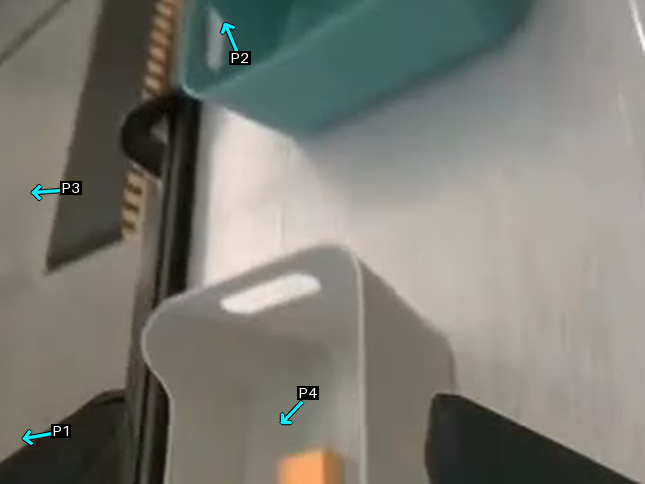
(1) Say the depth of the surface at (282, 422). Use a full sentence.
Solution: The depth of the surface at (282, 422) is 0.41 meters.
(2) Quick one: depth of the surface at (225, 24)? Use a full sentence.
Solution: From the viewpoint of this photo, the surface at (225, 24) is 0.52 meters away.
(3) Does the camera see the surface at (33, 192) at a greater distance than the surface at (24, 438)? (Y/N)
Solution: Y
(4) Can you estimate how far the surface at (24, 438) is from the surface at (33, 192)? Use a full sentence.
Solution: The real-world distance between the surface at (33, 192) and the surface at (24, 438) is approximately 1.01 meters.
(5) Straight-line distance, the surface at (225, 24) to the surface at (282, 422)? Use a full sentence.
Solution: The surface at (225, 24) and the surface at (282, 422) sit about 0.27 meters from each other.
